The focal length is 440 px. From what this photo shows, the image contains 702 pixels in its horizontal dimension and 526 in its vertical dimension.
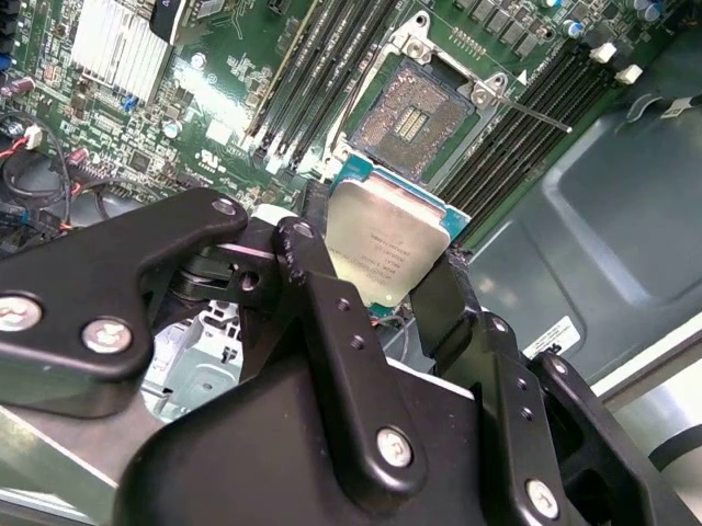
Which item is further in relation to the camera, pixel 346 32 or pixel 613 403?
pixel 346 32

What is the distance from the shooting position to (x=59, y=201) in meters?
0.279

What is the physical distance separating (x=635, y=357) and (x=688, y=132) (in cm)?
11.9

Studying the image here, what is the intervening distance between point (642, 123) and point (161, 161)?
0.282 metres

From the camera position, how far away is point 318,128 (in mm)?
260

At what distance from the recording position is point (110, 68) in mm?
238

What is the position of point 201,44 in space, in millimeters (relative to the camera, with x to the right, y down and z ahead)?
(-82, -119, 237)

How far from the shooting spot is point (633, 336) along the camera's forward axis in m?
0.172

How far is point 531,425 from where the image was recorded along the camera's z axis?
82mm

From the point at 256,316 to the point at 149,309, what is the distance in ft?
0.090

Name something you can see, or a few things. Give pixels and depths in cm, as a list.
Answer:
- small flat square silvery-topped cpu [391, 241]: 14.5 cm

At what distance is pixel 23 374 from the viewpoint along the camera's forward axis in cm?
5.3

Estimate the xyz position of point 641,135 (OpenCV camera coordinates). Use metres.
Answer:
(0.154, -0.066, 0.227)

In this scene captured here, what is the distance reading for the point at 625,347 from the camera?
0.565 feet

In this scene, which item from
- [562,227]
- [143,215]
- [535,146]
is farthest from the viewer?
[535,146]

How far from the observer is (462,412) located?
0.086m

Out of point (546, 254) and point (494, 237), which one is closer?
point (546, 254)

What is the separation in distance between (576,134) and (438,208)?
17.2cm
